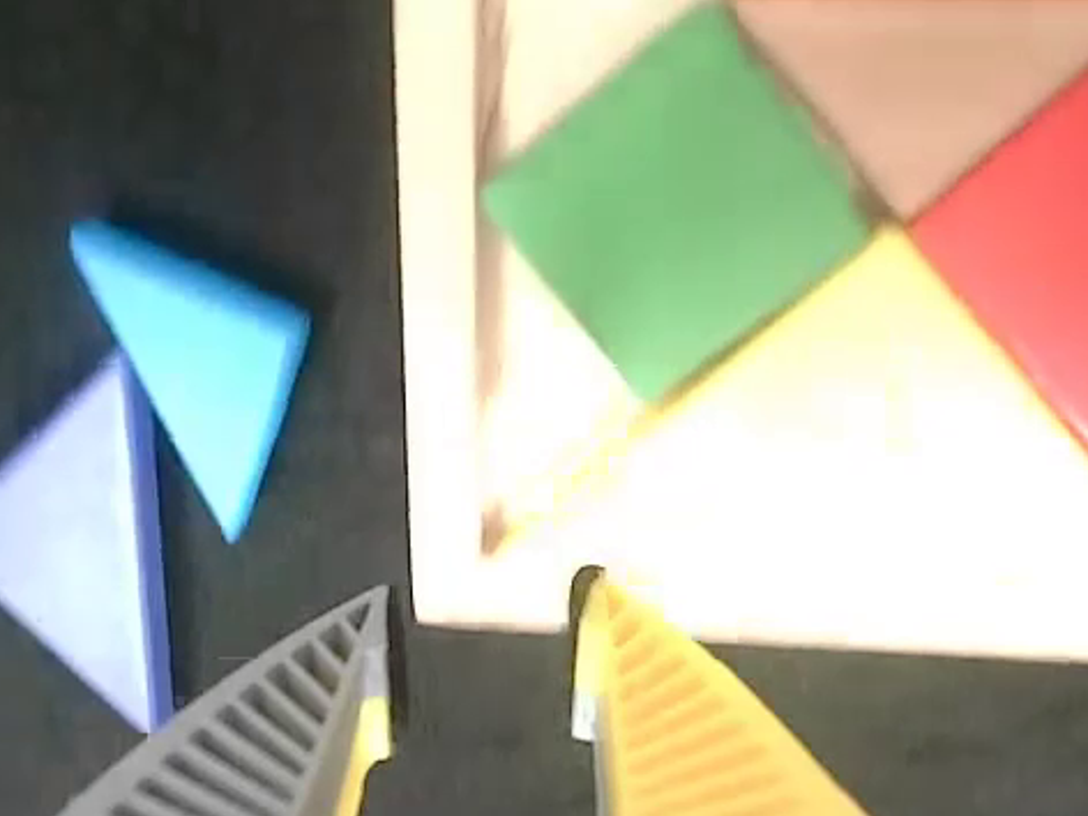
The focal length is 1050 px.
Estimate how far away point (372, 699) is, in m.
0.116
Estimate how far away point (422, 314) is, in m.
0.145
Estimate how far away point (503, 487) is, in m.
0.154
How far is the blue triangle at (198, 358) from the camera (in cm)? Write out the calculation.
Actual size ~ 2.5 cm
Opposite edges: (144, 388), (296, 305)
Size in the image = sqrt((296 - 144)**2 + (388 - 305)**2) = 173 px
Distance from the camera = focal length * actual size / size in the image = 1050 * 2.5 / 173 = 15.2 cm
